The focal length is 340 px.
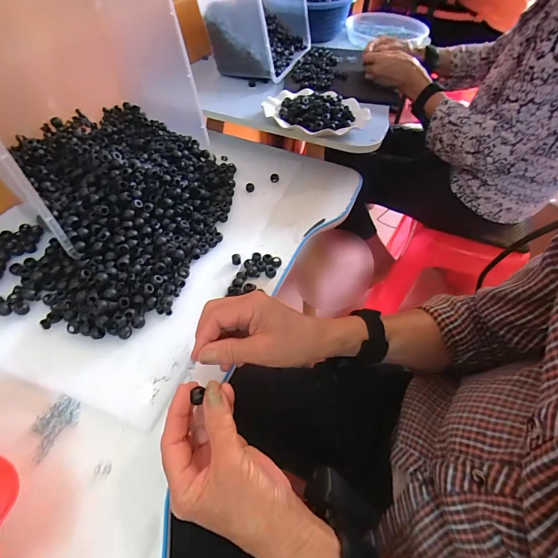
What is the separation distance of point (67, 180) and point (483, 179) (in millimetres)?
741

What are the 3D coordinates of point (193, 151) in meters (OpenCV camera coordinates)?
(-0.145, -0.216, 0.579)

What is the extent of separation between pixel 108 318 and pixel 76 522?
0.186m

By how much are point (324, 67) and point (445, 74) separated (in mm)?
300

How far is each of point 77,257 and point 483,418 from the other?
489 mm

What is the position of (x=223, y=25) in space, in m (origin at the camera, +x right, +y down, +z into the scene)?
(-0.112, -0.513, 0.692)

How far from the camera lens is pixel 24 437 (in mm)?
324

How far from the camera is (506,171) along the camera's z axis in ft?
2.160

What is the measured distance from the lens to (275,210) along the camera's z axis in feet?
1.851

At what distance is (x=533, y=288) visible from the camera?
11.71 inches

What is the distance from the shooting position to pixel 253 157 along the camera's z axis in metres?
0.665

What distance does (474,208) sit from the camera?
712mm

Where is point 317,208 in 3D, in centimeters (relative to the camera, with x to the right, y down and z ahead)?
(6.5, -11.9, 57.7)

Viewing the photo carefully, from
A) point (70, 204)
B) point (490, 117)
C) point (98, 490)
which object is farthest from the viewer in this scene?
point (490, 117)

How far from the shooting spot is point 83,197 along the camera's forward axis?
45.6cm

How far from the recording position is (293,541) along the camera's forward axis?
24.7 centimetres

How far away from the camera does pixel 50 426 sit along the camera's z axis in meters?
0.333

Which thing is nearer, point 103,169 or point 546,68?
point 103,169

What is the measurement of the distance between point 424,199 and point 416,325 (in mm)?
484

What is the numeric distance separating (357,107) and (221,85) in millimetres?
305

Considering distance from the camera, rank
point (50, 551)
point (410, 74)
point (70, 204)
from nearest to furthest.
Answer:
point (50, 551) → point (70, 204) → point (410, 74)

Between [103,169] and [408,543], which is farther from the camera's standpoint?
[103,169]

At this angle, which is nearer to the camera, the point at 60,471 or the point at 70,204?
the point at 60,471
